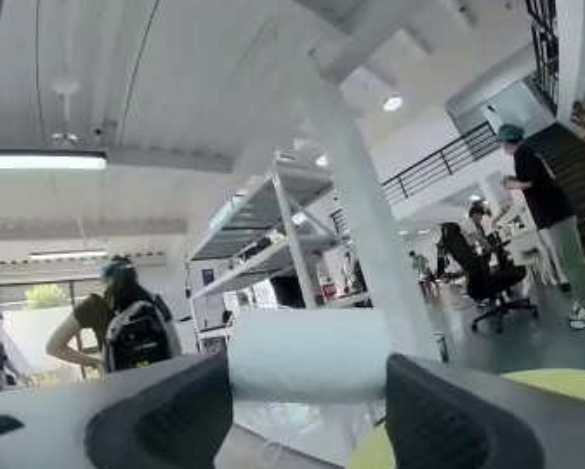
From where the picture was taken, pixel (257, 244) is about 300.5 centimeters away.
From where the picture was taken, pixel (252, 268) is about 197.9 centimeters away.
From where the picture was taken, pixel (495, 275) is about 201.1 centimeters away.
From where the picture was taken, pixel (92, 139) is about 210.2 centimeters away.
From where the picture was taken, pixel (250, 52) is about 178.0 centimeters away.
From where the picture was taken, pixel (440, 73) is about 568.8 centimeters away.
